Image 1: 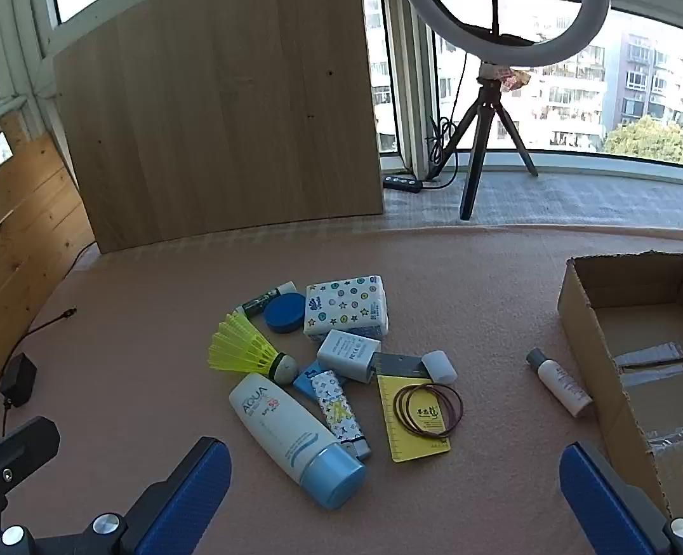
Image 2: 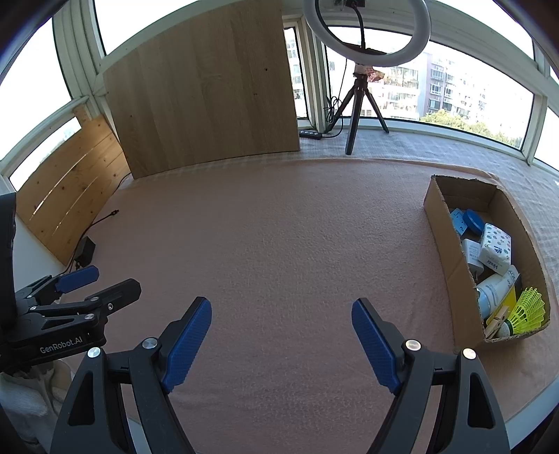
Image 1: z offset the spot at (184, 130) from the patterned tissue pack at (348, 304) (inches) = 6.8
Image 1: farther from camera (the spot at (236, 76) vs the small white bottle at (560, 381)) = spot at (236, 76)
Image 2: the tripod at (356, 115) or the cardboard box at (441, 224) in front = cardboard box
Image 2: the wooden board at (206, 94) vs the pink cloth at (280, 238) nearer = pink cloth
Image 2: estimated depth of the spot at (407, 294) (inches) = 9.0
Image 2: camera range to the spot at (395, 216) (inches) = 12.1
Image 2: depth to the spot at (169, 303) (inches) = 11.0
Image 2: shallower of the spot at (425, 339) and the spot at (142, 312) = spot at (425, 339)
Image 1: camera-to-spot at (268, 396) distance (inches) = 12.1
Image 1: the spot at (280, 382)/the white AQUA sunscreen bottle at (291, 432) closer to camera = white AQUA sunscreen bottle at (291, 432)
